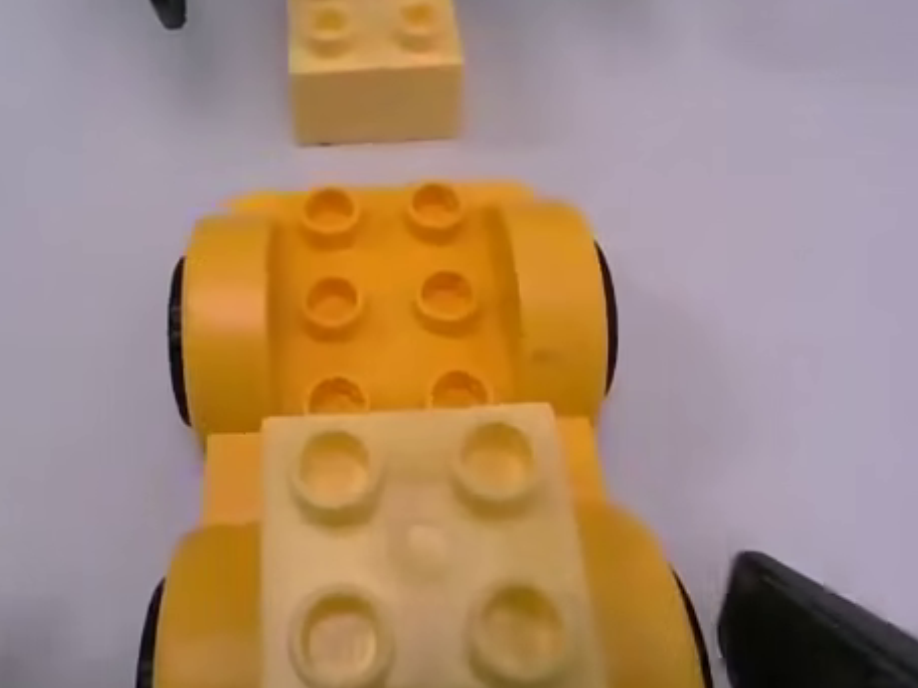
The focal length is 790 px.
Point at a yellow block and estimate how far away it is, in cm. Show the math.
Pixel: (427, 294)
Edge pixels: (181, 315), (605, 295)
Apparent span = √((605 - 181)² + (315 - 295)²) = 424 px
Physical span ≈ 5.7 cm
Distance = focal length × physical span / apparent span = 790 × 5.7 / 424 = 10.6 cm
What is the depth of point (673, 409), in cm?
12.8
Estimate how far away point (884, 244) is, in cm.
14.4
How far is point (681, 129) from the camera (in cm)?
16.1
